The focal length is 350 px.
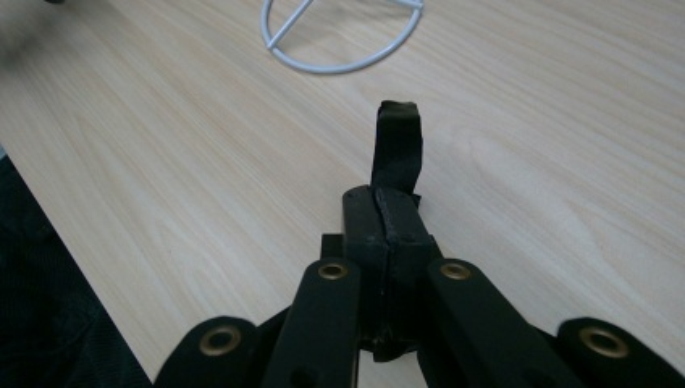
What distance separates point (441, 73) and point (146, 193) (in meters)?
0.240

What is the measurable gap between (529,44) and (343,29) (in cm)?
14.0

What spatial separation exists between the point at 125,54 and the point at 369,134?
25.2cm

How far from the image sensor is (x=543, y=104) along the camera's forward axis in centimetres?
23.3

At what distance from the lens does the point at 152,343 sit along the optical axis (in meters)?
0.226

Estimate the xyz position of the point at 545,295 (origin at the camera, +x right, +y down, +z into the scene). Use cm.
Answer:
(11.4, 5.7, 19.6)

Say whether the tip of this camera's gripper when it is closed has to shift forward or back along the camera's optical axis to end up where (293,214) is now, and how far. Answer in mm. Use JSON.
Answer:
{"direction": "forward", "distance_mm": 128}

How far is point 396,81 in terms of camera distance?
260 millimetres

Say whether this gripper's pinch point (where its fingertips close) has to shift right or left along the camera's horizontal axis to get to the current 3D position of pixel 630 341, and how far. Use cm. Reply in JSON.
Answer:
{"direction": "right", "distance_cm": 3.8}

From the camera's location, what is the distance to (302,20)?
297 mm

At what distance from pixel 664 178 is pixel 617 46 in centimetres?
9.6

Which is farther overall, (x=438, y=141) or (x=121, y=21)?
(x=121, y=21)

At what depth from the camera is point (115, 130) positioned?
29.7cm

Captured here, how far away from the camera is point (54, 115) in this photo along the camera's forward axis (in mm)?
318

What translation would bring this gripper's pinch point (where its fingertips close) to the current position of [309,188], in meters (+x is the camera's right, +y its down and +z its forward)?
(-0.031, -0.010, 0.132)

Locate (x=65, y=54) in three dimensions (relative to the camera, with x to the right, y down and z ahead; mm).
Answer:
(-273, -138, 344)

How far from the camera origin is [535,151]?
0.223 meters

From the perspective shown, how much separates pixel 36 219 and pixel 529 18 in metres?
0.431

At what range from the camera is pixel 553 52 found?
0.243 metres

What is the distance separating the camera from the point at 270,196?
248 millimetres

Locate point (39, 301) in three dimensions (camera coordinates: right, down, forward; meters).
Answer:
(-0.248, 0.089, 0.286)

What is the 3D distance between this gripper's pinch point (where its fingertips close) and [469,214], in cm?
12.8

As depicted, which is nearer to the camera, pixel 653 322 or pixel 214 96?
pixel 653 322

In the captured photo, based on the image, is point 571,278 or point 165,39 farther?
point 165,39

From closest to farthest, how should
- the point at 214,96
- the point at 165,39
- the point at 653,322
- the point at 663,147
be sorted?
the point at 653,322, the point at 663,147, the point at 214,96, the point at 165,39

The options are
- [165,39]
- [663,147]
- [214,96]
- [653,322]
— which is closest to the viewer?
[653,322]

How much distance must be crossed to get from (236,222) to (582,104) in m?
0.244
